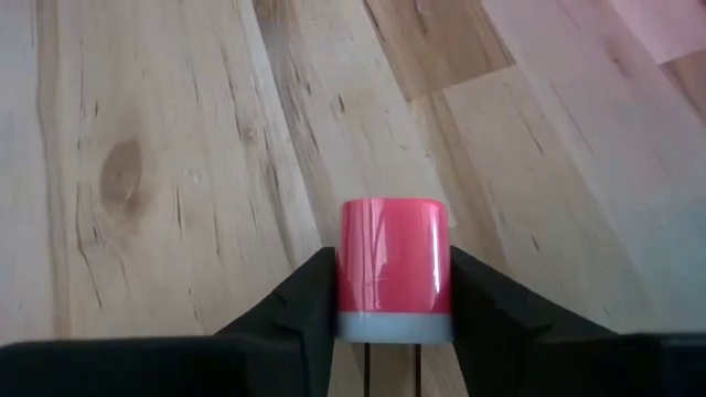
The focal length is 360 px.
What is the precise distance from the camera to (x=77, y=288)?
124 millimetres

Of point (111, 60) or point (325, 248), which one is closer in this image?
point (325, 248)

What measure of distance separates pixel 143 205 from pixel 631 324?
165 millimetres

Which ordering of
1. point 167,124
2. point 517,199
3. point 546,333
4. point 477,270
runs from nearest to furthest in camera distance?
point 546,333 < point 477,270 < point 517,199 < point 167,124

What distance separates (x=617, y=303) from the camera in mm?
105

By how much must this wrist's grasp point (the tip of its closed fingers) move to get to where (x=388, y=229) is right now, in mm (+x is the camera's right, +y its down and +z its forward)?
(-3, -10, -15)

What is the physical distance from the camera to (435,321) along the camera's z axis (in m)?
0.088

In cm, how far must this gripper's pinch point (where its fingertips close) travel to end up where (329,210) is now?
3.0

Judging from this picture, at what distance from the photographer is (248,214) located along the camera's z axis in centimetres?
12.6

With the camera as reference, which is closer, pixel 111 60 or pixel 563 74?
pixel 563 74

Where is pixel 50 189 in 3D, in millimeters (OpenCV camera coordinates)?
(-121, -4, 137)

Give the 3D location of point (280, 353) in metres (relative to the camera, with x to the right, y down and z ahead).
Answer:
(-0.011, 0.021, 0.049)

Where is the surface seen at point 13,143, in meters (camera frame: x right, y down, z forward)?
(-0.143, -0.023, 0.145)

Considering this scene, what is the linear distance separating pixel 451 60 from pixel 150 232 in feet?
0.421

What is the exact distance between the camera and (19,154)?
0.143 metres

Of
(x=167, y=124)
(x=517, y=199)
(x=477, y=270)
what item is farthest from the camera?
(x=167, y=124)

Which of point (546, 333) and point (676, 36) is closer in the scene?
point (546, 333)

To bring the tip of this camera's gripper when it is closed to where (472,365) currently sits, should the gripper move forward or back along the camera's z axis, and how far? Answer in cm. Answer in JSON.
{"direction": "back", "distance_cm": 2.9}

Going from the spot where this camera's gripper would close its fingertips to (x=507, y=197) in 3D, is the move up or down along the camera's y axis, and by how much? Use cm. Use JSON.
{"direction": "up", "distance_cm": 1.9}

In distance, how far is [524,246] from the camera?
0.370ft

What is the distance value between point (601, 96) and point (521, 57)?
31 mm

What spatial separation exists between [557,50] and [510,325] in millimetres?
114

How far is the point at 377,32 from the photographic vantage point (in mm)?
143

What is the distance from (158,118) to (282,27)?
0.207 feet

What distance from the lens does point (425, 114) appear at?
0.428ft

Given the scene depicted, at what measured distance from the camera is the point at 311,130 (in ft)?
0.437

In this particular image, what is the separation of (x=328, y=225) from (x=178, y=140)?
0.228ft
